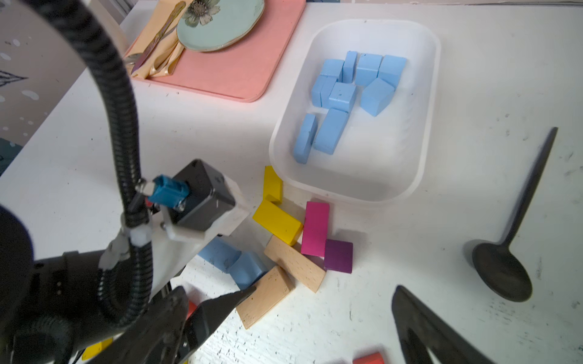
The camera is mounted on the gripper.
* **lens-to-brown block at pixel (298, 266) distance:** 237 mm
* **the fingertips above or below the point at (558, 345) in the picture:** above
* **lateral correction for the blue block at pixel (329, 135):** right
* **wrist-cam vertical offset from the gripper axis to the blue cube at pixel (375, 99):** up by 55 mm
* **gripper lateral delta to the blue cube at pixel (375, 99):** right by 113 mm
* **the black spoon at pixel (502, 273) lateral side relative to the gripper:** right
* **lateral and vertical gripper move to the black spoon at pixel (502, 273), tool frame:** right by 203 mm, then down by 75 mm
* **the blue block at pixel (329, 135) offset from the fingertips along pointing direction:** 220 mm
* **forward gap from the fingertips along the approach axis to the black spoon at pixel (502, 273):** 77 mm
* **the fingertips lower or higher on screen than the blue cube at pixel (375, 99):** lower
